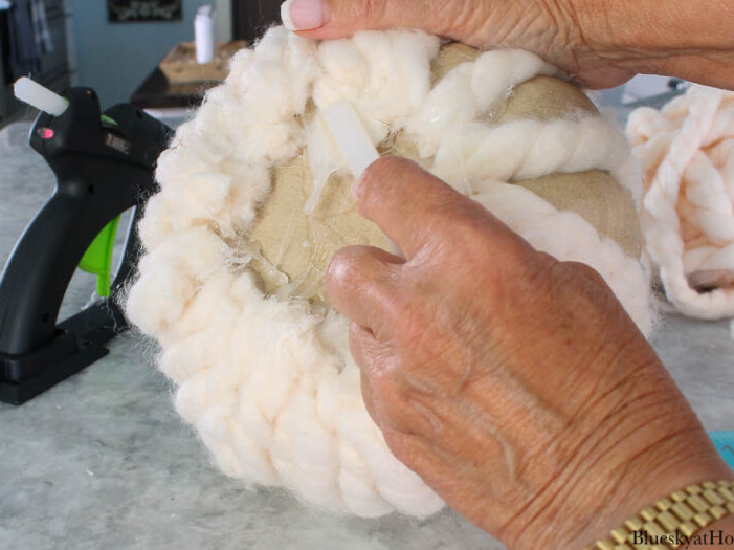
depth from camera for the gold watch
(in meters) Roughly 0.330 m.
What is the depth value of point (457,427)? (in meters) Depth: 0.348 m.
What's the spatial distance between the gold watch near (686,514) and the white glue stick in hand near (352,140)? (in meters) Estimated: 0.169 m.
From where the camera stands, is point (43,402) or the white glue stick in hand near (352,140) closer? Closer: the white glue stick in hand near (352,140)
